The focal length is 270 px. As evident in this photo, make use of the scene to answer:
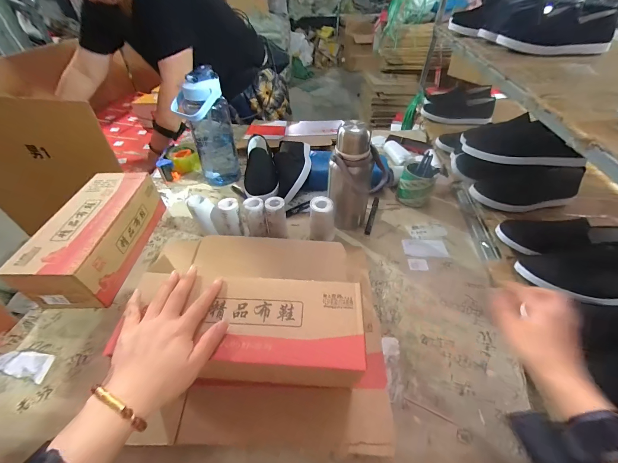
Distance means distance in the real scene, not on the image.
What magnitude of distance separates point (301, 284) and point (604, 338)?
50.8 cm

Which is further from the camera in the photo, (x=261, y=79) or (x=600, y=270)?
(x=261, y=79)

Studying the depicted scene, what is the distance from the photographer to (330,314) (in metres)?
0.326

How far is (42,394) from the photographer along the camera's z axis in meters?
0.412

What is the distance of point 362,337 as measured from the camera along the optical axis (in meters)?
0.309

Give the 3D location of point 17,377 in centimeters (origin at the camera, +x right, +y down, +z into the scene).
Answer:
(-45.8, 22.9, 41.7)

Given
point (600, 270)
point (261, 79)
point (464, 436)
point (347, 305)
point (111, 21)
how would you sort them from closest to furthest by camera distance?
point (347, 305)
point (464, 436)
point (600, 270)
point (111, 21)
point (261, 79)

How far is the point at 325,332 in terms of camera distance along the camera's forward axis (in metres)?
0.313

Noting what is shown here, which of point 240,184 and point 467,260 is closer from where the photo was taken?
point 467,260

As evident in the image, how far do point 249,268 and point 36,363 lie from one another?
390mm

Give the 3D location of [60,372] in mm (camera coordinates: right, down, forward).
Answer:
(-405, 229, 432)

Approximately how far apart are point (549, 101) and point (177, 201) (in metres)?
0.842

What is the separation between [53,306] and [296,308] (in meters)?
0.487

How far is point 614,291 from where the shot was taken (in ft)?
1.555

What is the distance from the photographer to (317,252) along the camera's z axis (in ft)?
1.641

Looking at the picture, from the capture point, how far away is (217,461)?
1.229 feet

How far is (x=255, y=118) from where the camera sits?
1.220 meters

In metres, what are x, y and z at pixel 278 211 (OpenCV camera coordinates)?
(-0.066, -0.042, 0.575)

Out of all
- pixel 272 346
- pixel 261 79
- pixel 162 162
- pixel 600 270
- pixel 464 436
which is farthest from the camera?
pixel 261 79

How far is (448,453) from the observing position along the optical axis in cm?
37.9

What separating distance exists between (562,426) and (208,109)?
0.811 m

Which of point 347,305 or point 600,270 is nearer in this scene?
point 347,305

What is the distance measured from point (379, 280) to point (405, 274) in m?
0.060
